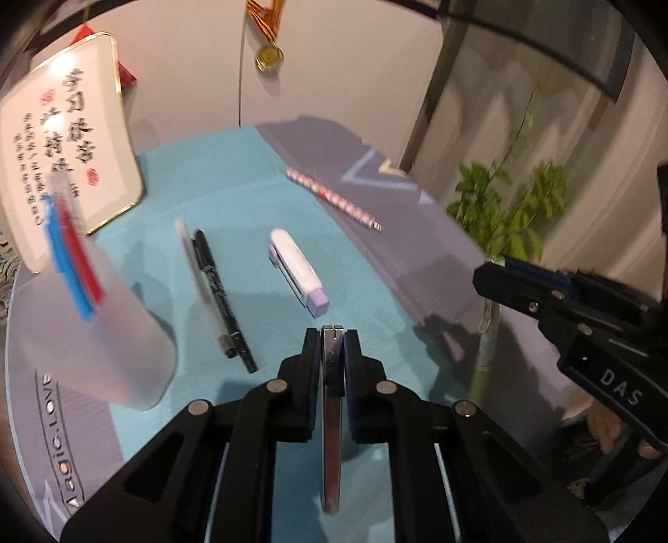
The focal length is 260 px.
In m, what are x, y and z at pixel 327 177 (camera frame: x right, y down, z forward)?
(-0.010, -0.118, 0.303)

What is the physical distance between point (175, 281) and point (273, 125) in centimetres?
33.0

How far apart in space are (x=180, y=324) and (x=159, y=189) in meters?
0.190

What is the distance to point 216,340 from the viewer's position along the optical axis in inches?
6.51

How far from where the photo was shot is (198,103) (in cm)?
40.8

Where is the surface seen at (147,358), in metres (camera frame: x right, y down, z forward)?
(-0.106, 0.048, 0.110)

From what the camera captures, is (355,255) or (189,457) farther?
(355,255)

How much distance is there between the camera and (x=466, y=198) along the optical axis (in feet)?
1.541

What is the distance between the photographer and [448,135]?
70.5 centimetres

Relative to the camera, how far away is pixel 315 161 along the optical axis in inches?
12.73

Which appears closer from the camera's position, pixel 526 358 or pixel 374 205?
pixel 526 358

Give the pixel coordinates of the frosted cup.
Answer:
(99, 326)

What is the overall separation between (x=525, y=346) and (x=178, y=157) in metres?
0.494

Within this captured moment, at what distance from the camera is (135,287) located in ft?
0.565

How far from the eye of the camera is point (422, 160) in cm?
83.3

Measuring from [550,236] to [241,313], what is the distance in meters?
0.661

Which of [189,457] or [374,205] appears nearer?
[189,457]

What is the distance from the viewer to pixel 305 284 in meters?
0.182
